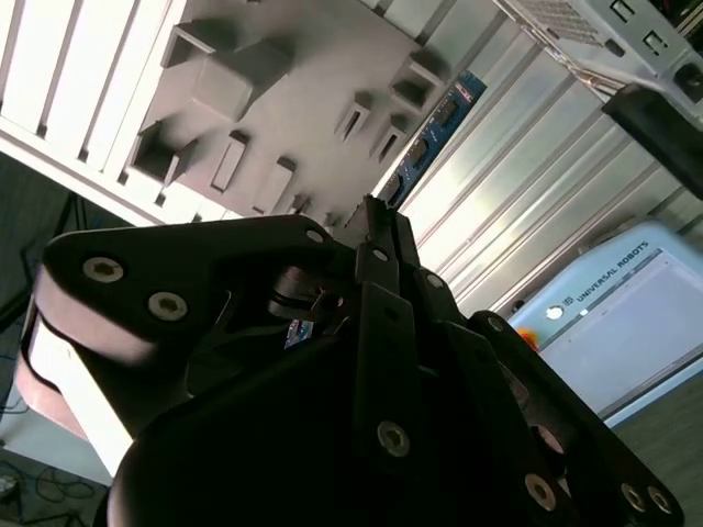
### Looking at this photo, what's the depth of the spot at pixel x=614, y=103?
24 cm.

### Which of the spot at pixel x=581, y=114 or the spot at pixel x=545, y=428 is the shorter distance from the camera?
The spot at pixel x=545, y=428.

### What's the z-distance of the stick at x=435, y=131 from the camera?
17 cm.

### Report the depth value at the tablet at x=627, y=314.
44 cm.

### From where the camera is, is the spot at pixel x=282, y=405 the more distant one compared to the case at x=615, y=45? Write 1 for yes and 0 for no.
0

